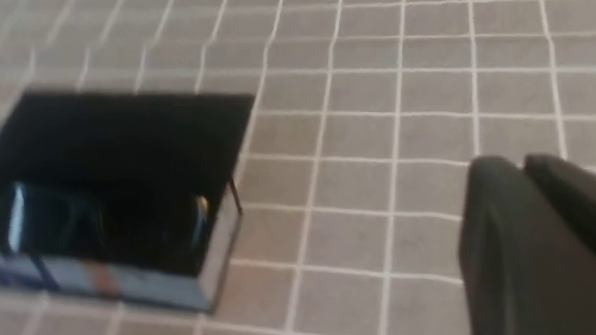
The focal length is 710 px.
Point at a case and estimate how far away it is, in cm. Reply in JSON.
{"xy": [126, 136], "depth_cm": 44.3}
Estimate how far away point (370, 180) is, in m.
0.44
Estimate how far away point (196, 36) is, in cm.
56.1
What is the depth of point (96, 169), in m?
0.43
